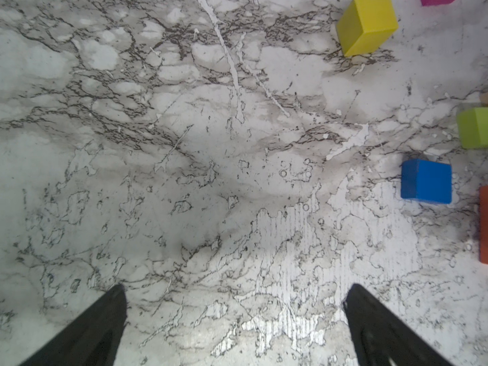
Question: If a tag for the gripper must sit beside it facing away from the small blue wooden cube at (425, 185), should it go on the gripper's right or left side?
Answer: left

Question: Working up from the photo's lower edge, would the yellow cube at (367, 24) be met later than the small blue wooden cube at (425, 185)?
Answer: yes

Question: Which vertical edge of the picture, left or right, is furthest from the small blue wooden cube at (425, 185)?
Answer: left

